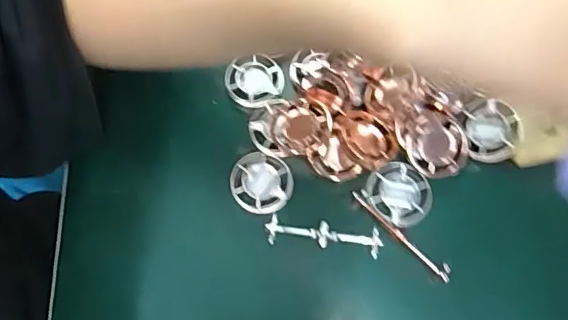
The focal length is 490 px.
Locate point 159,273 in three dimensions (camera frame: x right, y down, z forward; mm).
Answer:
(-83, 75, 327)

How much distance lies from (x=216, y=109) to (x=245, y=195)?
7.1cm

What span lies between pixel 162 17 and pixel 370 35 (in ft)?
0.372

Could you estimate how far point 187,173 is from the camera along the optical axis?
1.121 feet

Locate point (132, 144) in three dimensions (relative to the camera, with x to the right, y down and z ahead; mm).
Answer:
(-103, -11, 334)

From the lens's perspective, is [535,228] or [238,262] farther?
[238,262]

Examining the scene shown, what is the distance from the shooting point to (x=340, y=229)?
307mm

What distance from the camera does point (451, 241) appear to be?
0.307 metres

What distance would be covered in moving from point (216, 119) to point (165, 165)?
0.157ft

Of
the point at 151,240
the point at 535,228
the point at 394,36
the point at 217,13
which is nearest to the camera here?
the point at 394,36

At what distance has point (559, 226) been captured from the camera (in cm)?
29.9

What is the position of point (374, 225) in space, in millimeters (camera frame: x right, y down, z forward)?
(57, 41, 307)

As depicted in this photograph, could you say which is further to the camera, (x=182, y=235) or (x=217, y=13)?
(x=182, y=235)

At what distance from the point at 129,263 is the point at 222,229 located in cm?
6.5

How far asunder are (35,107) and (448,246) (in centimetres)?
25.0

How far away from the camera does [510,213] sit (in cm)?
30.7

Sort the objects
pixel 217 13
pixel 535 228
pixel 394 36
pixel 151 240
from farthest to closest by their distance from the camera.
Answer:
pixel 151 240 > pixel 535 228 > pixel 217 13 > pixel 394 36

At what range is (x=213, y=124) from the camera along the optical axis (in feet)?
1.139

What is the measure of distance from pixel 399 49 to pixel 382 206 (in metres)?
0.143

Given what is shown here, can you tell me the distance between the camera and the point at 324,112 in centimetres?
31.9

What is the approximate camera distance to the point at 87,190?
0.325 m

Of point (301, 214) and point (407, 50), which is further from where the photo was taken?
point (301, 214)

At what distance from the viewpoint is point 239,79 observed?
0.346m
